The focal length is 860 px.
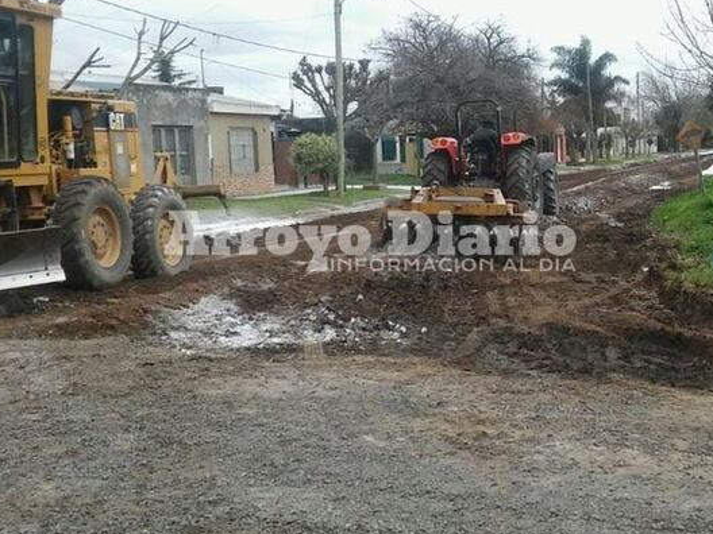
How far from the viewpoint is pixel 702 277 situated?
990 centimetres

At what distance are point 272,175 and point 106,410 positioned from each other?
31118mm

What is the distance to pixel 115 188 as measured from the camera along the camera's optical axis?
413 inches

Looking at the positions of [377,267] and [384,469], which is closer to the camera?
[384,469]

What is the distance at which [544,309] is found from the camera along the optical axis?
360 inches

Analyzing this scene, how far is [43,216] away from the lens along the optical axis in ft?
33.1

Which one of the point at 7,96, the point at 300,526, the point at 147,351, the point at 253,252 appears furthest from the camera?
the point at 253,252

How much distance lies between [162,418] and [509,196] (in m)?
9.46

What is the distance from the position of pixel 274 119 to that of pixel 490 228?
27944 mm

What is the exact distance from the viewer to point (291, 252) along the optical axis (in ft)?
46.9

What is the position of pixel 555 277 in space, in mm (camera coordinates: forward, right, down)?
(11344, 2620, 132)

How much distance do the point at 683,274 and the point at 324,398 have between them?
6.26 meters

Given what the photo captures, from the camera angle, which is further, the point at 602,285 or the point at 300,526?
the point at 602,285

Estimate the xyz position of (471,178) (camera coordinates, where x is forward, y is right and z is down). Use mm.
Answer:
(14854, 1992, -1527)

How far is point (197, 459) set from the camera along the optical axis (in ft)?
15.5

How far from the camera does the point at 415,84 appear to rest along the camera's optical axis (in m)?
35.2

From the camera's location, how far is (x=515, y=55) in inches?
1643

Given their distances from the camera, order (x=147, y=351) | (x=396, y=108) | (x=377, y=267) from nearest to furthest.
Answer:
(x=147, y=351) < (x=377, y=267) < (x=396, y=108)

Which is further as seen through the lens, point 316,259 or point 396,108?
point 396,108

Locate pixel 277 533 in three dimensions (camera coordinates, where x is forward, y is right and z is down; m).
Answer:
(3.83, -0.35, 1.17)

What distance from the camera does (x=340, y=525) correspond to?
12.8 feet

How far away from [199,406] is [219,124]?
2807cm

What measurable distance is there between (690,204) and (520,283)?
11.0 m
